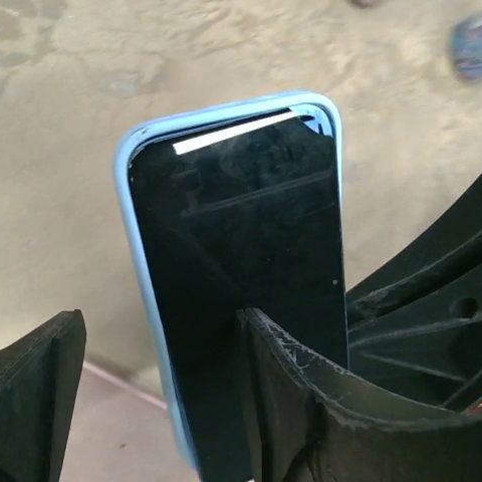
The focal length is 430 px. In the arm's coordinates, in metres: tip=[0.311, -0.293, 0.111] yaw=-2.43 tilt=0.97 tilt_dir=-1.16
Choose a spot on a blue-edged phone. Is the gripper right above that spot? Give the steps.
Blue-edged phone: pixel (229, 185)
Where the gripper would land: (161, 318)
Offset right in the picture ≈ 0.011 m
Offset up in the picture ≈ 0.042 m
Picture right, in the arm's axes = (cos(yaw), sin(yaw)) = (cos(-2.43), sin(-2.43)) = (-0.757, -0.653)
Picture up, in the arm's axes = (-sin(yaw), cos(yaw)) = (0.653, -0.757)
Move = offset right × picture right + offset up × picture up = 0.011 × (-0.757, -0.653) + 0.042 × (0.653, -0.757) = (0.019, -0.039) m
New position = tip + move = (0.311, -0.293) + (0.019, -0.039) = (0.330, -0.332) m
Length of the move = √(0.019² + (-0.039)²) = 0.043 m
Lined up (within 0.02 m)? 0.043 ≥ 0.02, so no
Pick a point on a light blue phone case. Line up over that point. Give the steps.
Light blue phone case: pixel (182, 123)
Where the gripper would land: (161, 318)
Offset right in the picture ≈ -0.007 m, after correcting for the viewing angle (in raw pixels, the point is right of the landing spot)
Offset up in the picture ≈ 0.058 m
Picture right, in the arm's axes = (cos(yaw), sin(yaw)) = (cos(-2.43), sin(-2.43)) = (-0.757, -0.653)
Picture up, in the arm's axes = (-sin(yaw), cos(yaw)) = (0.653, -0.757)
Move = offset right × picture right + offset up × picture up = -0.007 × (-0.757, -0.653) + 0.058 × (0.653, -0.757) = (0.043, -0.039) m
New position = tip + move = (0.311, -0.293) + (0.043, -0.039) = (0.354, -0.332) m
Length of the move = √(0.043² + (-0.039)²) = 0.058 m
Lined up already (within 0.02 m)? 0.058 ≥ 0.02, so no
